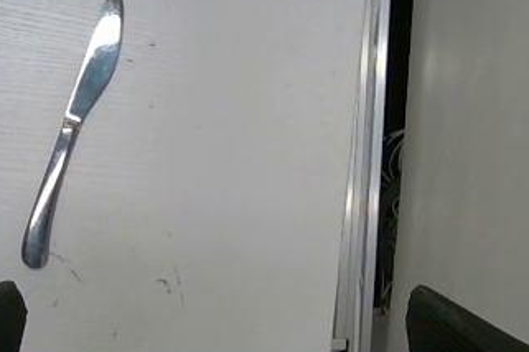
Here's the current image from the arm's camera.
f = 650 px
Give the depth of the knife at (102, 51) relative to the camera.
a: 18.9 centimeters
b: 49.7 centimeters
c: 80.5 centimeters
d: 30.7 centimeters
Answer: b: 49.7 centimeters
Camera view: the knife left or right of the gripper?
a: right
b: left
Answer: b: left
